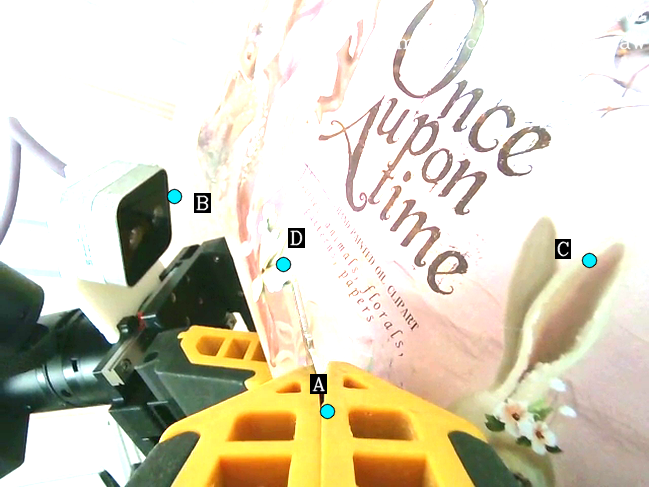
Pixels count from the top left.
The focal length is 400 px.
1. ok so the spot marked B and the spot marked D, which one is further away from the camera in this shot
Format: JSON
{"estimate": "spot marked B"}
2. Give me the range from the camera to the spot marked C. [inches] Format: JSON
{"estimate_in": 3}
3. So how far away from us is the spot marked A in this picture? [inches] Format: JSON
{"estimate_in": 3}
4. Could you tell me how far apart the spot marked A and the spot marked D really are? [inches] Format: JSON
{"estimate_in": 3}
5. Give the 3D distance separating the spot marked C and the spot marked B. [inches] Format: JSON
{"estimate_in": 21}
